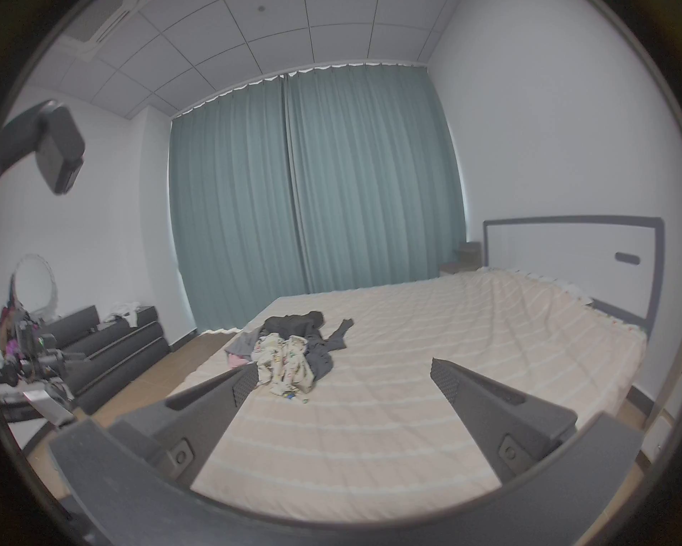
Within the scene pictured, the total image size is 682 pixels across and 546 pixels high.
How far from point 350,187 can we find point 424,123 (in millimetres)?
1103

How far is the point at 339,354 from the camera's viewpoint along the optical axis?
678 mm

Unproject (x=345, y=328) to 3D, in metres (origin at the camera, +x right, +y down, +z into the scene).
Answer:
(0.023, 0.266, 0.864)

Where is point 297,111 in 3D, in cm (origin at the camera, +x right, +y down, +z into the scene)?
(-44.9, -165.9, 150.6)

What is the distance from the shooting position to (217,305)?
1913 millimetres

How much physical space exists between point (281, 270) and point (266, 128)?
150.4 cm

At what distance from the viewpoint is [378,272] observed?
1.81 meters

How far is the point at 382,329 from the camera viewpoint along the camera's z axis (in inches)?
32.05

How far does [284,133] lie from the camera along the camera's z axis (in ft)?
5.07

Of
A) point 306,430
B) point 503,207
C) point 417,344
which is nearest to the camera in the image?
point 306,430

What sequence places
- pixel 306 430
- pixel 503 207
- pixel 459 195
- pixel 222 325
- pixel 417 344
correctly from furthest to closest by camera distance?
1. pixel 222 325
2. pixel 459 195
3. pixel 503 207
4. pixel 417 344
5. pixel 306 430

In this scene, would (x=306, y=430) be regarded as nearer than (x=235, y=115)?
Yes

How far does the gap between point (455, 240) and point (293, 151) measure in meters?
1.89

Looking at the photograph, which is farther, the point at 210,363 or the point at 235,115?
the point at 235,115

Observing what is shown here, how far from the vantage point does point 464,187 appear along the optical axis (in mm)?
1597

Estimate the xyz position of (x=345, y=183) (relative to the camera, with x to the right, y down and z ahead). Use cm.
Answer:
(4.7, -85.0, 165.0)

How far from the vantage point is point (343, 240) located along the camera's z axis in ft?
5.75

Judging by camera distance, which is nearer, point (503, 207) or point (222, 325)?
point (503, 207)

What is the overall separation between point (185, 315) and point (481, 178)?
3.48m

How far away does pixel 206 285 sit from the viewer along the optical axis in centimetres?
185.3

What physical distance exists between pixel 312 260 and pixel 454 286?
1.26m

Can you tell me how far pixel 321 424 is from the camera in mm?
376

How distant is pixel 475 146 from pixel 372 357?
1.93 metres
